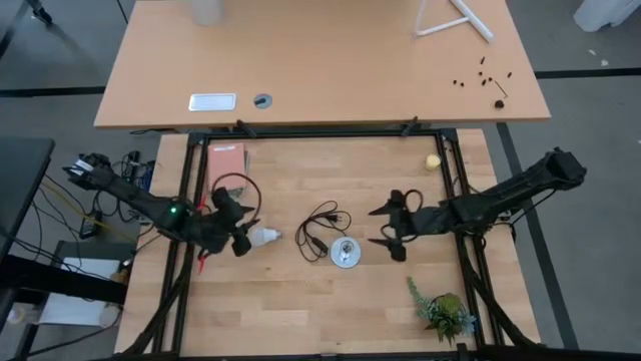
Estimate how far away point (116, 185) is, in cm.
71.3
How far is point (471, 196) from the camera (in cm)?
76.5
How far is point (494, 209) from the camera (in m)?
0.870
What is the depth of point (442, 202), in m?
0.777
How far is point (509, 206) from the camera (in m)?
0.836
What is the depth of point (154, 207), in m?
0.718
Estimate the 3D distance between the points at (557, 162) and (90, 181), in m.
1.053
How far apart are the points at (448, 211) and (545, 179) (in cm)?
21.1
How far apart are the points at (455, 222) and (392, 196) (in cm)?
17.7
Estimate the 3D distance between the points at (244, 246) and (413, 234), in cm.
43.1
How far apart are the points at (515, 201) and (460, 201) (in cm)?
17.2
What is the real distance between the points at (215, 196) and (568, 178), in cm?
85.3
